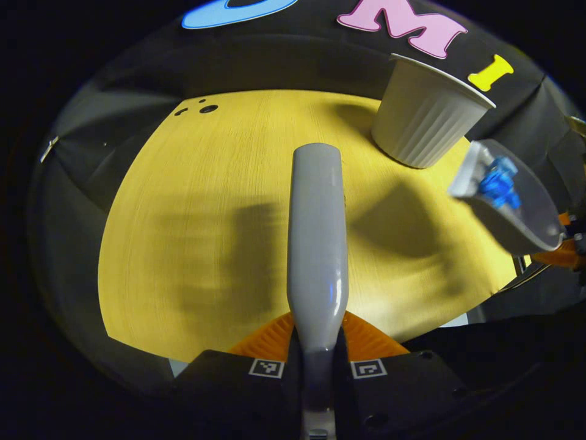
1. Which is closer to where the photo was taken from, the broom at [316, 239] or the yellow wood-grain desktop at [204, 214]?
the broom
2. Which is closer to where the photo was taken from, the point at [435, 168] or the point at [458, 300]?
the point at [458, 300]
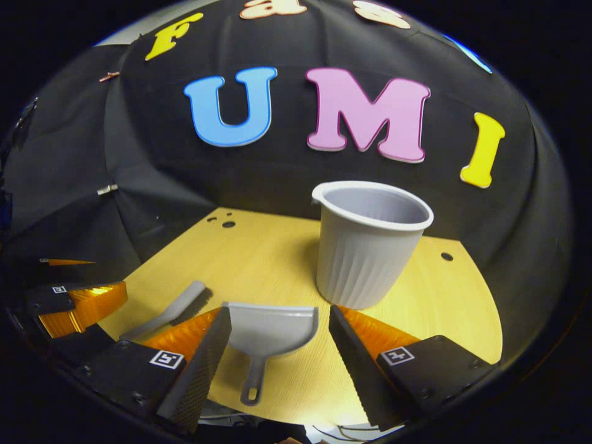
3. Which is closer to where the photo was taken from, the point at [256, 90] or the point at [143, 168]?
the point at [256, 90]
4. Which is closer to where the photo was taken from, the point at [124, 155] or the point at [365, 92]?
the point at [365, 92]
